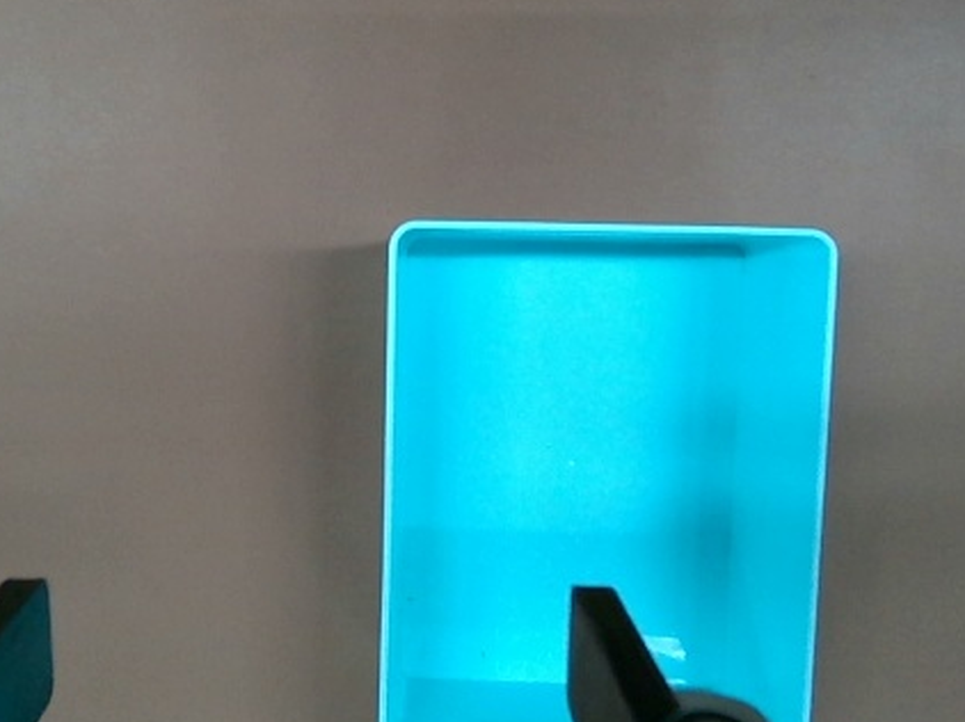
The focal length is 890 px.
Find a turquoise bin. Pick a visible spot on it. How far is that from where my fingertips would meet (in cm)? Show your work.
Where the fingertips would meet: pixel (317, 601), depth ≈ 16.4 cm
Turquoise bin: pixel (607, 391), depth ≈ 58.0 cm
Ahead = object depth − fingertip depth = 58.0 − 16.4 = 41.6 cm
Right of the fingertips ≈ 16.2 cm
Down from the fingertips ≈ 1.4 cm
Straight-line distance = √(ahead² + right² + down²) = √(41.6² + 16.2² + 1.4²) = 44.7 cm
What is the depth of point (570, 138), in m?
0.573
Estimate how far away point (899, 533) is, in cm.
58.1
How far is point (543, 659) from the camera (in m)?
0.592
